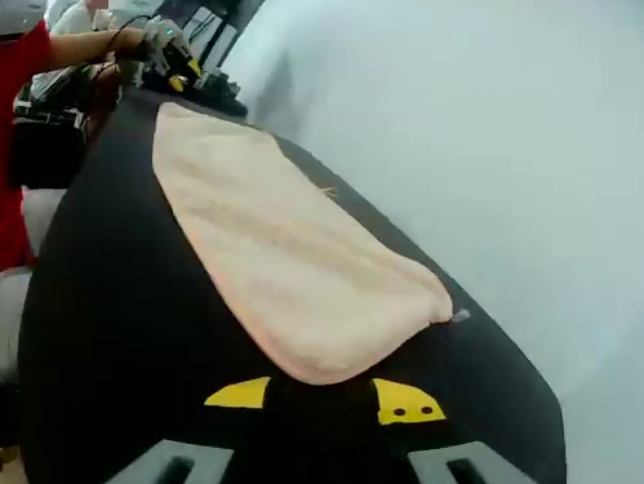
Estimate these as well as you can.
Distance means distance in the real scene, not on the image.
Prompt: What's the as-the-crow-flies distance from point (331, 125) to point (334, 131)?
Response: 3.4cm

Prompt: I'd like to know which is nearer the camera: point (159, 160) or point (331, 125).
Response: Point (159, 160)

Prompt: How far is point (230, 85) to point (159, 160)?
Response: 142.7cm

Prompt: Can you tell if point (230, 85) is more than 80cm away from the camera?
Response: Yes

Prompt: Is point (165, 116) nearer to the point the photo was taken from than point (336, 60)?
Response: Yes

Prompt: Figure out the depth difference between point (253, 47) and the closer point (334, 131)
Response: 64.1cm

